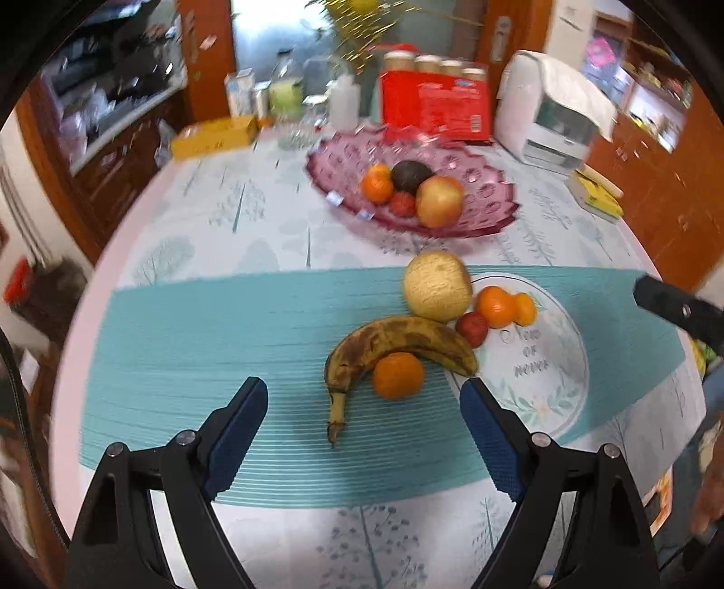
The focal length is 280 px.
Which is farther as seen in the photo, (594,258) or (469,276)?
(594,258)

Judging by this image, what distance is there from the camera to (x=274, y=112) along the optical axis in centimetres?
47.8

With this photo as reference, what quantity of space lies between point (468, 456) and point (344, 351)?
14.0 centimetres

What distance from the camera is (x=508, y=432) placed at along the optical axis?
7.5cm

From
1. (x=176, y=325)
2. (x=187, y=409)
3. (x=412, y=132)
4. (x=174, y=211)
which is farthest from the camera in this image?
(x=412, y=132)

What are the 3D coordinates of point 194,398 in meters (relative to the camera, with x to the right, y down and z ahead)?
(-0.150, 0.083, 0.210)

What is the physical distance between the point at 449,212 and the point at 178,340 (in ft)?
1.071

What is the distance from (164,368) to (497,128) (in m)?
0.835

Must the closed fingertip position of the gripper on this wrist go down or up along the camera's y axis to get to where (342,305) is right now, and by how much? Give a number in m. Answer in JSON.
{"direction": "up", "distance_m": 0.037}

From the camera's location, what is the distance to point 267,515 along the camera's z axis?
16.4 cm

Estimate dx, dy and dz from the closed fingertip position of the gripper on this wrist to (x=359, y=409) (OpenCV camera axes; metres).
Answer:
(-0.001, 0.050, 0.089)

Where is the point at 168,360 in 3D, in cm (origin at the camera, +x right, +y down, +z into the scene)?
(-19.2, 5.3, 22.6)

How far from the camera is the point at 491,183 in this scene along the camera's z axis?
339mm

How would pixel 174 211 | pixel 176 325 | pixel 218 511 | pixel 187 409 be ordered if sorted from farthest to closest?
1. pixel 174 211
2. pixel 176 325
3. pixel 187 409
4. pixel 218 511

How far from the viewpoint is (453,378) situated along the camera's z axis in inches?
9.40

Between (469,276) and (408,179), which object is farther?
(408,179)

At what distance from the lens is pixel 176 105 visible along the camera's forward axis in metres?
1.228

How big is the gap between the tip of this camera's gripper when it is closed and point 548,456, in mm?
91

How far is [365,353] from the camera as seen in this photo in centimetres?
21.9

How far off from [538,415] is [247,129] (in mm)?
655

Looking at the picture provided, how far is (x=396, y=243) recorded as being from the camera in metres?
0.327

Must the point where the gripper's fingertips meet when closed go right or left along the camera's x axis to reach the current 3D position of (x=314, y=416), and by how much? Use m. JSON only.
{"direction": "left", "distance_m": 0.037}

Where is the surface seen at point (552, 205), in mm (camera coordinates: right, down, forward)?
(387, -205, 435)

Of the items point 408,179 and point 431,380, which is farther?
point 408,179

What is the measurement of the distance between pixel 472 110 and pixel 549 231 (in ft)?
1.057

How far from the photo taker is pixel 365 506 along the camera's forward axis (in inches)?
6.89

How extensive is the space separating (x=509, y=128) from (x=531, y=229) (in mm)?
347
